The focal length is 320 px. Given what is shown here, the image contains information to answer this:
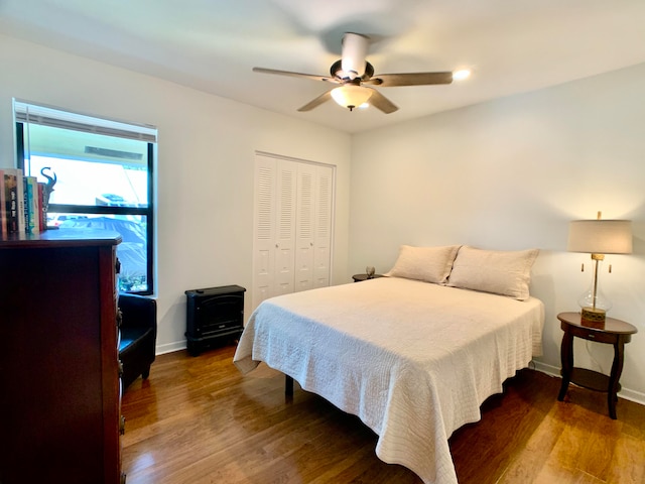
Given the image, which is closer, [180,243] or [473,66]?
[473,66]

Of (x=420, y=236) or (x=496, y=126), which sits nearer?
(x=496, y=126)

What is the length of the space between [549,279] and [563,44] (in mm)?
1861

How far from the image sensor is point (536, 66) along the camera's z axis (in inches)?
97.7

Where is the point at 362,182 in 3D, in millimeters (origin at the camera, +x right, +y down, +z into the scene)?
(556, -837, 4480)

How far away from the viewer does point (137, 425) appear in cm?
201

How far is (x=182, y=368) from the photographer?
9.16ft

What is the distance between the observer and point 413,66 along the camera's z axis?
8.25 feet

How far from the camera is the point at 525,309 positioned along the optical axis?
2.45 m

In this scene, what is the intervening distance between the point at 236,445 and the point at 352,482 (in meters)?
0.69

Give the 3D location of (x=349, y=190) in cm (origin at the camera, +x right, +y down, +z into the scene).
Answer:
(39, -75, 465)

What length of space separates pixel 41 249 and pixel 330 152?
3743mm

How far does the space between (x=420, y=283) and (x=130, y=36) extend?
312 centimetres

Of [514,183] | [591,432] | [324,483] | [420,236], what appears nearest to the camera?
[324,483]

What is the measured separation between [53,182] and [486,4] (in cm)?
255

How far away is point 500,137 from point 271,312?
2748 millimetres

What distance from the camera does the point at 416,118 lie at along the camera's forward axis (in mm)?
3803

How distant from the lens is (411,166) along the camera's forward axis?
3898 millimetres

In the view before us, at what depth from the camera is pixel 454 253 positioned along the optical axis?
3326mm

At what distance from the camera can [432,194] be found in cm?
371

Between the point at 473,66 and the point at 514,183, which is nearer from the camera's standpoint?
the point at 473,66

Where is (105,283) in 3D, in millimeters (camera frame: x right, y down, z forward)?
(-666, 128, 983)

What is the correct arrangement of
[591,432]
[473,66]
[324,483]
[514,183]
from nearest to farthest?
[324,483]
[591,432]
[473,66]
[514,183]
